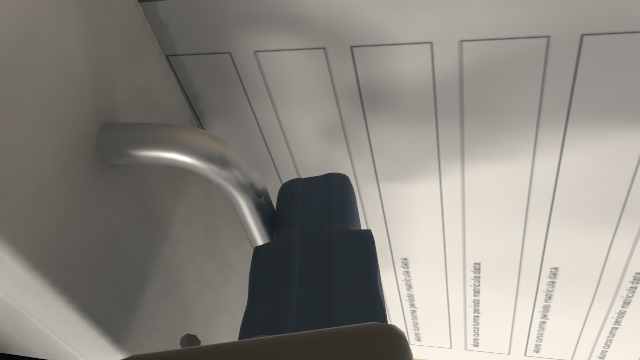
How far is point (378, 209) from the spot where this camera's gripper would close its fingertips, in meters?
0.036

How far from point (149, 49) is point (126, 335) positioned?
0.069 meters

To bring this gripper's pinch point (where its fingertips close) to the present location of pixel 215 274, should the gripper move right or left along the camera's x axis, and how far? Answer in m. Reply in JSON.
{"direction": "left", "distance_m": 0.034}

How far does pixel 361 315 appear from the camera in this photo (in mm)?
100

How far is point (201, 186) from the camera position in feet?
0.540

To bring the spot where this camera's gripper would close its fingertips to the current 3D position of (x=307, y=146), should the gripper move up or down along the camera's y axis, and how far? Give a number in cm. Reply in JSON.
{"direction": "up", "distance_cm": 2.1}

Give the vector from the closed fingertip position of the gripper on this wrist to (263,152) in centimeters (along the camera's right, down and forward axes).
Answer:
(-1.9, -1.9, 1.9)

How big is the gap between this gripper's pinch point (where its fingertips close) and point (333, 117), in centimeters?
2.9

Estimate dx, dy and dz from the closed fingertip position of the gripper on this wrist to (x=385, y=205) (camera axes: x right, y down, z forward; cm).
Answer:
(2.1, -0.2, 2.8)

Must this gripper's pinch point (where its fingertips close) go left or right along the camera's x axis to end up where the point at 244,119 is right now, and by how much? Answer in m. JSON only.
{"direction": "left", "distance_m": 0.023}

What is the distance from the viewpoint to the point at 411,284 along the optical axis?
22.3cm

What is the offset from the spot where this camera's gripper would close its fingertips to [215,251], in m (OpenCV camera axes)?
(-0.034, 0.012, 0.018)

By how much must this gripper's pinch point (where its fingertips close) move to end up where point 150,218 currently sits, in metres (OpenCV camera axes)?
(-0.043, -0.001, -0.019)

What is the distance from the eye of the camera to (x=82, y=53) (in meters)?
0.112

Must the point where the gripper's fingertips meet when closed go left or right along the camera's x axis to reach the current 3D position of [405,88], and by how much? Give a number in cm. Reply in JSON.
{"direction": "right", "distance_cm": 2.2}

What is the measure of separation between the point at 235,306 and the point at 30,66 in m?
0.117

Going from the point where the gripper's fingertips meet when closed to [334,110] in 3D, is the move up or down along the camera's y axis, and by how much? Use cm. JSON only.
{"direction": "up", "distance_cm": 3.0}

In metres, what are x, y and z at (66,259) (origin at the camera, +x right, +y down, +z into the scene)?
(-0.050, 0.016, 0.110)

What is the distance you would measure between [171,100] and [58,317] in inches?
2.37

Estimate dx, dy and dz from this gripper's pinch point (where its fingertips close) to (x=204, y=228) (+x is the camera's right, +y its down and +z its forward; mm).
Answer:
(-36, 4, 10)
